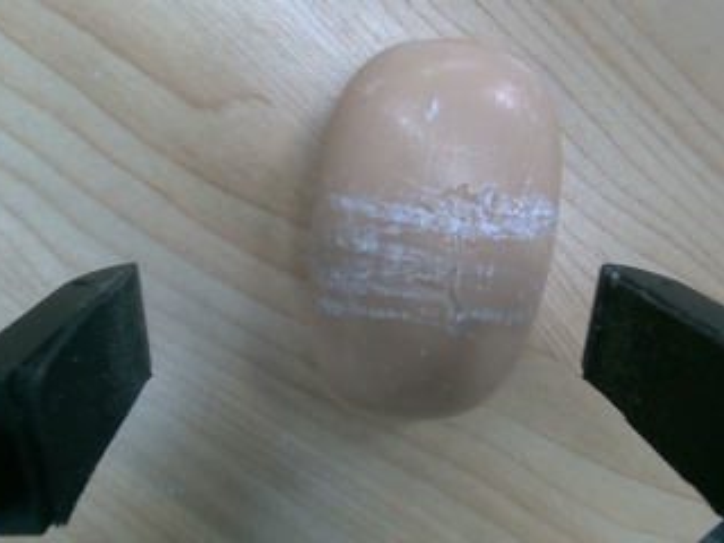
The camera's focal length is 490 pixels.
peach oval soap bar pixel:
(435, 227)
point (684, 116) distance from lens:
13.6 cm.
measured distance point (392, 311) to point (96, 254):
8.0 cm.
